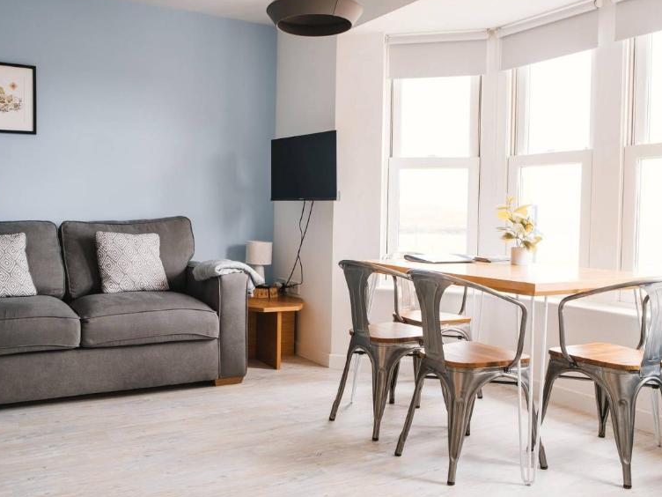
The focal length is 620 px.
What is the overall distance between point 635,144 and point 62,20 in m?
3.74

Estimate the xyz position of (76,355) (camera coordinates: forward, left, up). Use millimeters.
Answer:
(3352, 1395, -585)

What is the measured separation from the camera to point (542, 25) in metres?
3.90

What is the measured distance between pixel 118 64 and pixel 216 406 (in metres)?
2.57

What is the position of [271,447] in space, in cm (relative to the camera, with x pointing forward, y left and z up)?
(283, 27, -90)

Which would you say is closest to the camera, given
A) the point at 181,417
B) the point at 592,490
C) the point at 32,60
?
the point at 592,490

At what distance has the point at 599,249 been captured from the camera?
3.63 metres

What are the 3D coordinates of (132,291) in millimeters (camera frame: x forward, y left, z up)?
(3976, 1286, -276)

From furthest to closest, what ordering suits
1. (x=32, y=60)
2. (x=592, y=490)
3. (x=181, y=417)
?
(x=32, y=60), (x=181, y=417), (x=592, y=490)

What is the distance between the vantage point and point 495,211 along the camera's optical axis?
4175mm

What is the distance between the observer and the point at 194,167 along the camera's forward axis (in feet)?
15.5

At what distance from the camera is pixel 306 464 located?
2639mm

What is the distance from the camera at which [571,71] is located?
12.5 feet

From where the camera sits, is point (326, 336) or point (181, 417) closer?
point (181, 417)

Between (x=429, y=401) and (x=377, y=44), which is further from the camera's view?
(x=377, y=44)

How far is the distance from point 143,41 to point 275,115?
1158 millimetres

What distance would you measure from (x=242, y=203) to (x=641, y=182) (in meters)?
2.79

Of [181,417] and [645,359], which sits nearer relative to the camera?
[645,359]

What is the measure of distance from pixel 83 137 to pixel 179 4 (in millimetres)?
1205

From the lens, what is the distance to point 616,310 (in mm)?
3419

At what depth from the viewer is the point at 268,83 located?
500 cm

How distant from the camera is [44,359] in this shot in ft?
10.7

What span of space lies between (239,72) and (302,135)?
805 mm
